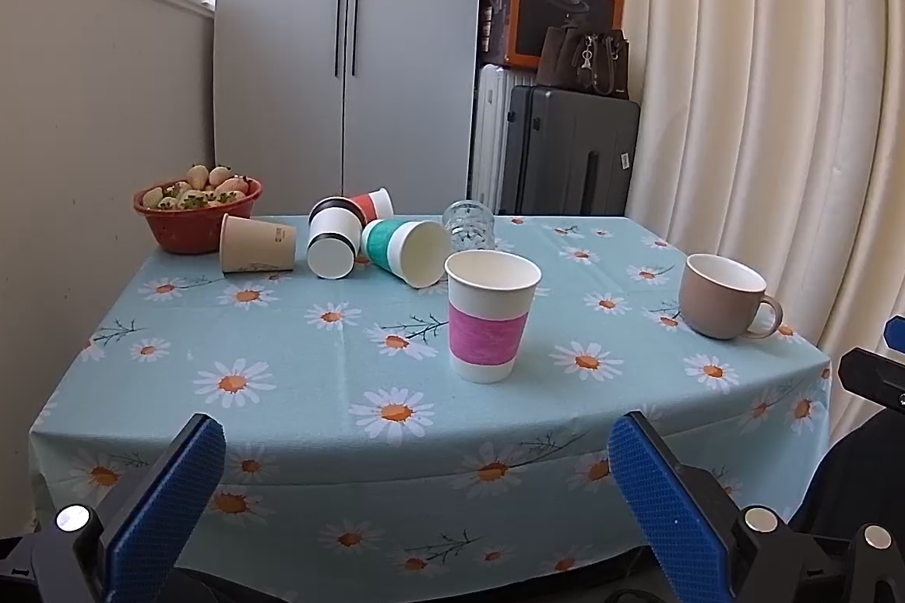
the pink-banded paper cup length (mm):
108
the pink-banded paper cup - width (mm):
61
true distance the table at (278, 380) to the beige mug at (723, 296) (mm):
435
